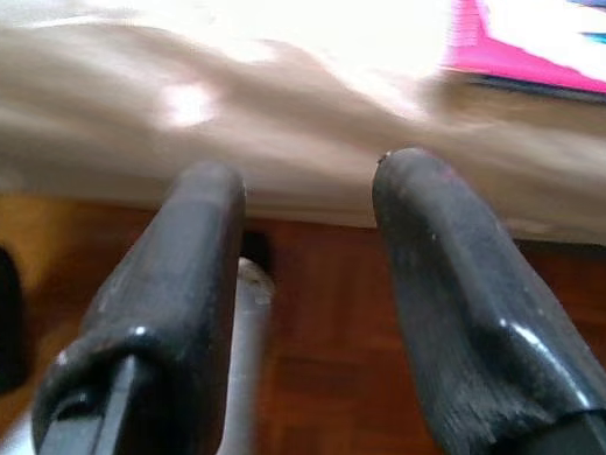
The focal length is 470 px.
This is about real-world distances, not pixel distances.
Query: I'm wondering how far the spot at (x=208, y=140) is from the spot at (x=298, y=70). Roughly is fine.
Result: 6 cm
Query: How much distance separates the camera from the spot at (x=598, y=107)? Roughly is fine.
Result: 25 cm
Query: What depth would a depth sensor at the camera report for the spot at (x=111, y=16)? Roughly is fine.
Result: 23 cm
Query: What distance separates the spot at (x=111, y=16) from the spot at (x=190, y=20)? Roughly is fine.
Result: 4 cm
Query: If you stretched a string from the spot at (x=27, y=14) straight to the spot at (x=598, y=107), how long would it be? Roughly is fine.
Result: 30 cm
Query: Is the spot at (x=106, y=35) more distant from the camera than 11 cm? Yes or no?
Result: Yes
